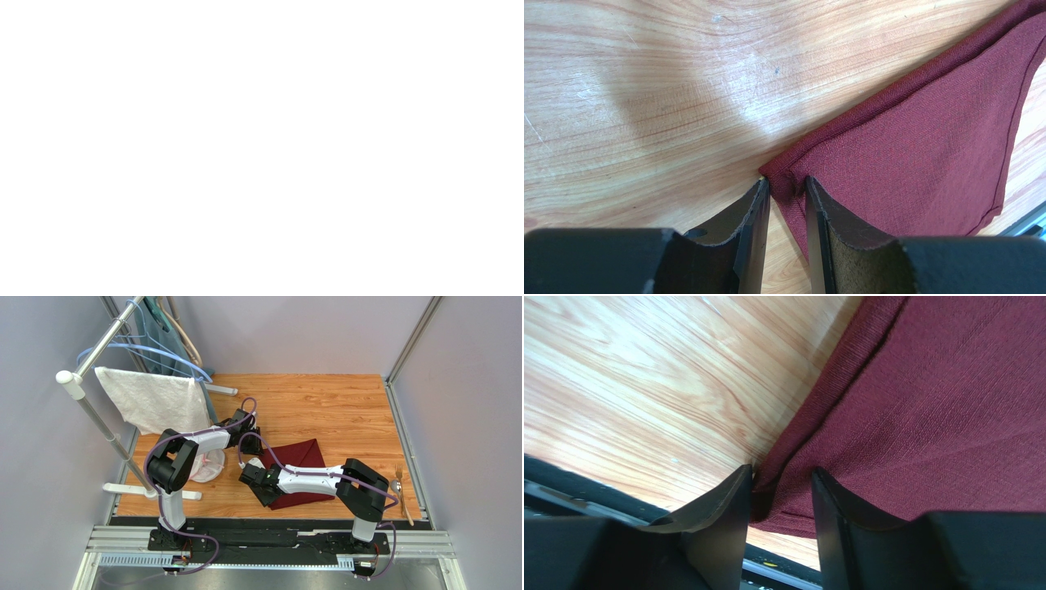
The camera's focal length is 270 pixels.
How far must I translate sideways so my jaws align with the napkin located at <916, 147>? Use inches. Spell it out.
four inches right
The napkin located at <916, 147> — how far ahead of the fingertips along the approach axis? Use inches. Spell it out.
two inches
